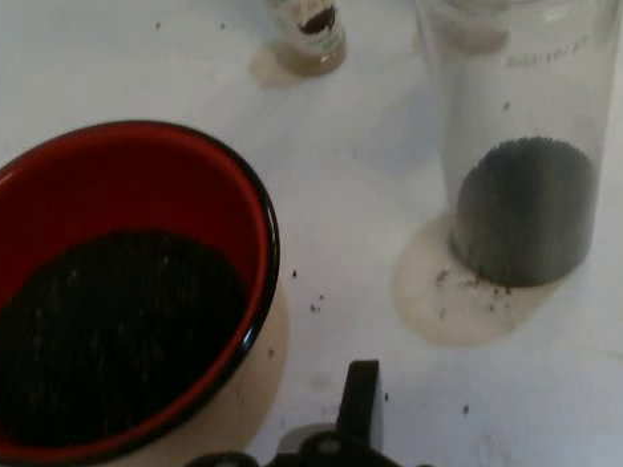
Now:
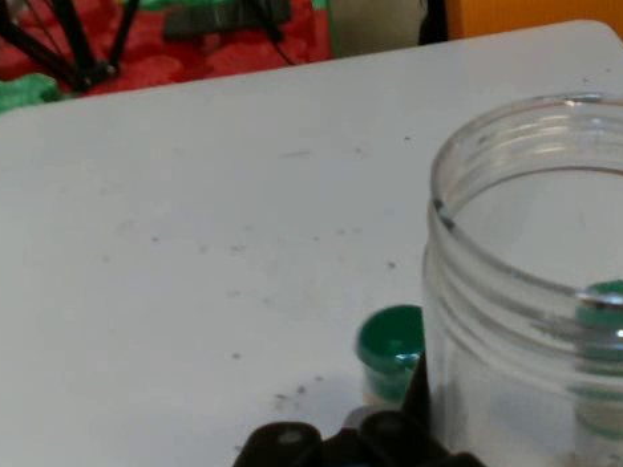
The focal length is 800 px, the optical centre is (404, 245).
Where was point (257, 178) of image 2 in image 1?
out of view
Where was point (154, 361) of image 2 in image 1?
out of view
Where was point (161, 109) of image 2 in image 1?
out of view
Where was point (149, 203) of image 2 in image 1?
out of view
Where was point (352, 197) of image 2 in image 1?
out of view
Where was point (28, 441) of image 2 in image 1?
out of view
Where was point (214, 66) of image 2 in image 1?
out of view
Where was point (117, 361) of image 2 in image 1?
out of view
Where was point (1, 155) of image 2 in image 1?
out of view
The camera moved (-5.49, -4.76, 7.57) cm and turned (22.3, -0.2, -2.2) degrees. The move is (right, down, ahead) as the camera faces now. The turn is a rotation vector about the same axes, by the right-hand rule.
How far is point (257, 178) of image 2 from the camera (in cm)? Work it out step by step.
Match in image 1: out of view, so can't triangulate
Depth ≈ 61.6 cm
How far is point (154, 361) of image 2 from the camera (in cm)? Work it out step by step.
Match in image 1: out of view, so can't triangulate
Depth ≈ 47.0 cm
